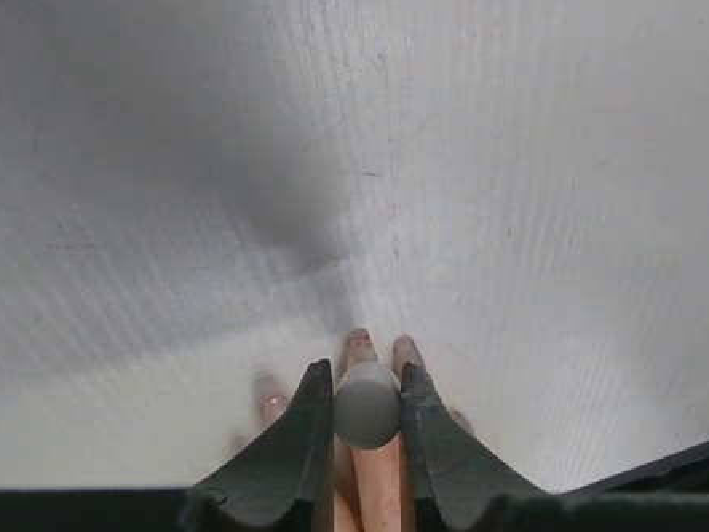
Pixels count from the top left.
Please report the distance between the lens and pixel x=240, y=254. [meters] 0.150 m.
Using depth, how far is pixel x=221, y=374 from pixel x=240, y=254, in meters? 0.043 m.
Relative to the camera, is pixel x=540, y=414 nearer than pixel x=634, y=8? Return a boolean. False
